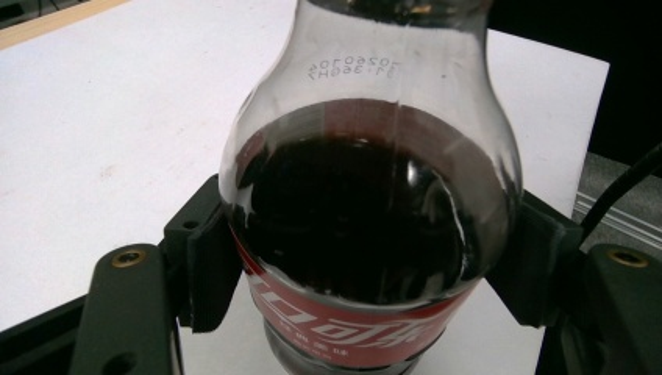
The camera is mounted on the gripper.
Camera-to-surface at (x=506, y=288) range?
89 millimeters
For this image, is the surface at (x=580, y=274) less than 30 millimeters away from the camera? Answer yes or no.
no
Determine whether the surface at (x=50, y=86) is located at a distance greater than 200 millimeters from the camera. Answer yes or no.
yes
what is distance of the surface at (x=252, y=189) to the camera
73 millimeters
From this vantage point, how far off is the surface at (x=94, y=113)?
267 millimeters
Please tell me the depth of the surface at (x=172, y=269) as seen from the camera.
74 millimeters
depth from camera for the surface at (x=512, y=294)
87 millimeters
